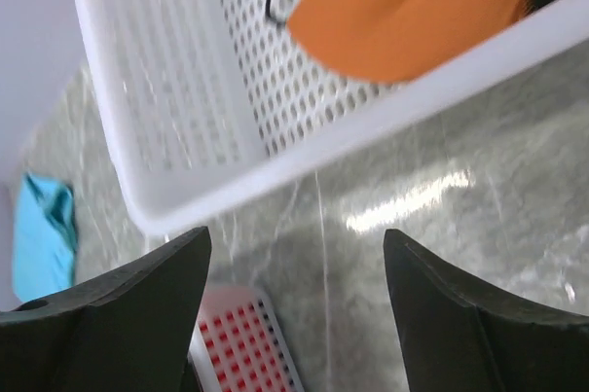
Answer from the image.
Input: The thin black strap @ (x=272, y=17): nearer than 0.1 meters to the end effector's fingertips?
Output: Nope.
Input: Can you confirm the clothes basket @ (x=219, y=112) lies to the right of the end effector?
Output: Nope.
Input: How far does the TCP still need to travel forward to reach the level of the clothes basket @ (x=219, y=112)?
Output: About 16.5 centimeters, forward only.
